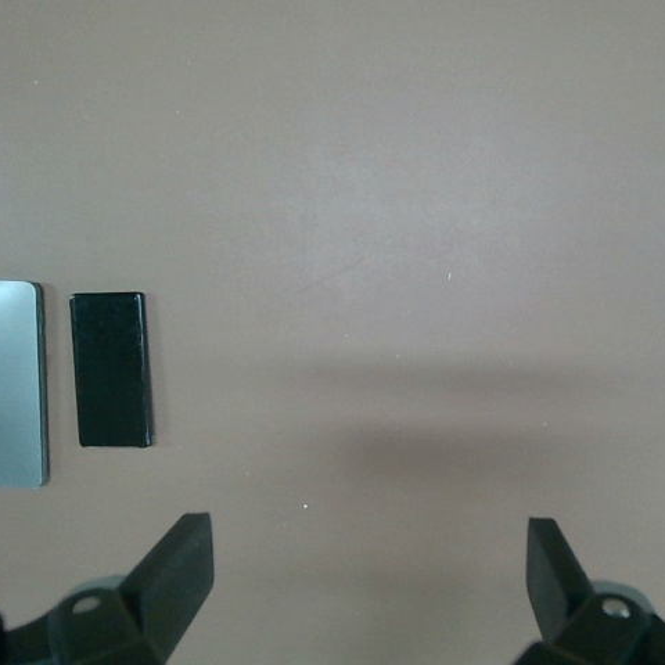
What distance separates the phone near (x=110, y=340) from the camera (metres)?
0.531 m.
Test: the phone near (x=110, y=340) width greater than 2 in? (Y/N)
Y.
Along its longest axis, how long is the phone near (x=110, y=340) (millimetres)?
155 mm.
